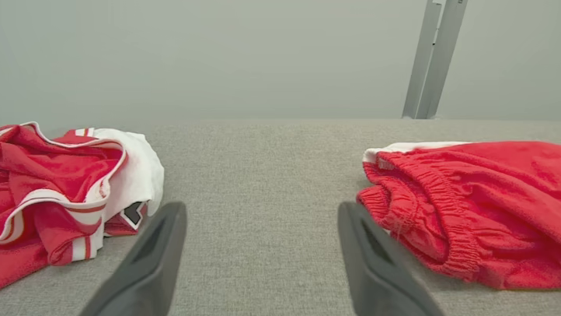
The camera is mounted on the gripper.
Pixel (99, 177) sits 273 mm from the camera.
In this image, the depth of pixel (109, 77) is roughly 756 mm.
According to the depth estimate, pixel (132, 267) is 77 mm from the camera.
